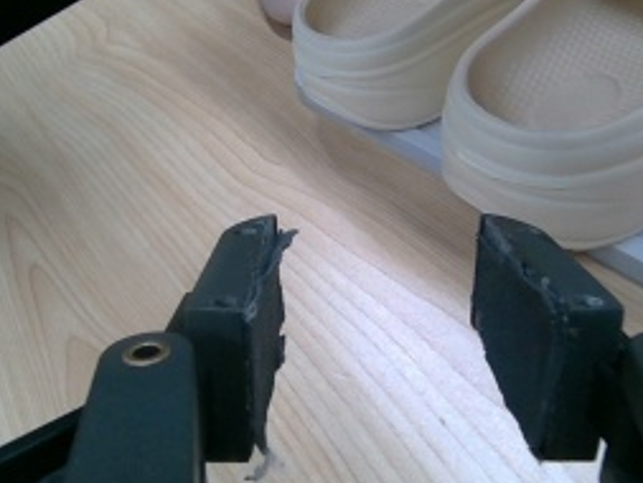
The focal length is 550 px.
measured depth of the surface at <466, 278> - 0.221 m
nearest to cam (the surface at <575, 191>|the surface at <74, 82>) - the surface at <575, 191>
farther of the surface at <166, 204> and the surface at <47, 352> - the surface at <166, 204>
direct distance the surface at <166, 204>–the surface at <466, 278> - 0.160 m
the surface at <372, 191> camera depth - 0.260 m
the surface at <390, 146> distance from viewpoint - 0.272 m
